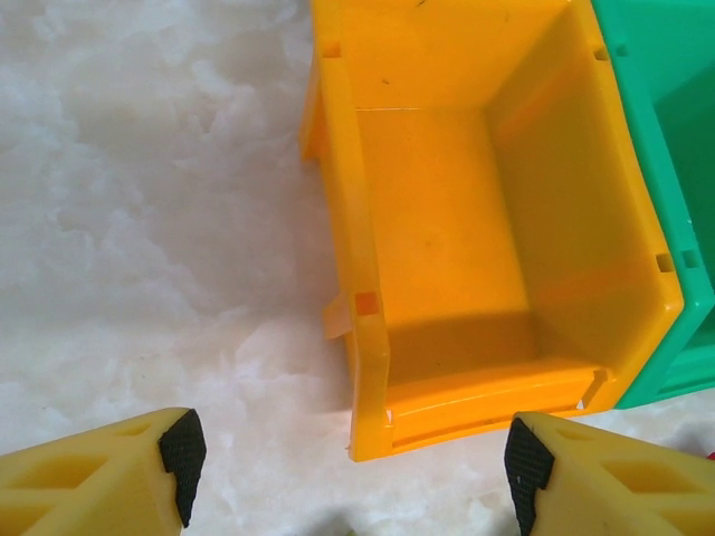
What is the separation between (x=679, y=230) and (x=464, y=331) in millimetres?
98

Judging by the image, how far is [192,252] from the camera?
20.5 centimetres

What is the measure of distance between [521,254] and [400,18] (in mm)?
130

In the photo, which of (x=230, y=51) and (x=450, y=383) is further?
(x=230, y=51)

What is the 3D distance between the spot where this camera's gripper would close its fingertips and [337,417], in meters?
0.112

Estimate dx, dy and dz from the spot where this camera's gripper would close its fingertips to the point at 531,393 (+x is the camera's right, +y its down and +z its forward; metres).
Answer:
(0.072, 0.015, 0.082)

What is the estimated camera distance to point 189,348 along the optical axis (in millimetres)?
195

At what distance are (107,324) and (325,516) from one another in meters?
0.127

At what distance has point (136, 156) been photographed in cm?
21.0

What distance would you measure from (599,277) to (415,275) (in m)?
0.082

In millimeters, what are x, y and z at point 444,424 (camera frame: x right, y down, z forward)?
(37, 60, 172)

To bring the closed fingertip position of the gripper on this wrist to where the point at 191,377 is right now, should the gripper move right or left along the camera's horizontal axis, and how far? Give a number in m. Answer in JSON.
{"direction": "left", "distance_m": 0.070}

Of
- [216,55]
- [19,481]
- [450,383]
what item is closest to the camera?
[19,481]

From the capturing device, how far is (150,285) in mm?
198

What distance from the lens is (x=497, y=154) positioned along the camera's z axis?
24.2 centimetres

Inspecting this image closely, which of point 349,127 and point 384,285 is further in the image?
point 384,285

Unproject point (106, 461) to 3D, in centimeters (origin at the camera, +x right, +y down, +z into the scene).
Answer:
(-3.8, 3.0, 6.8)

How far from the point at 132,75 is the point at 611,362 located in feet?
0.859

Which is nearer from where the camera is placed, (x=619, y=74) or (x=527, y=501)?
(x=527, y=501)

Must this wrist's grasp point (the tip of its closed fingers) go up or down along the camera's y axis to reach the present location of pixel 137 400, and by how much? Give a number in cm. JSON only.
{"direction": "down", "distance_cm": 2.1}

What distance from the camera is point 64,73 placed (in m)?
0.212

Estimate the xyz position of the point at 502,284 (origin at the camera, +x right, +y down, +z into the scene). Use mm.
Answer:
(79, 7, 229)

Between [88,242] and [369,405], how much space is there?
145 millimetres

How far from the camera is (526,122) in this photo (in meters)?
0.216

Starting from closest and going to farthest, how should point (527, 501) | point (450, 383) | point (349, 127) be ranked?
point (527, 501) < point (349, 127) < point (450, 383)

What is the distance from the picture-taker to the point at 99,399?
0.184 metres

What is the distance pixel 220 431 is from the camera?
19.0 cm
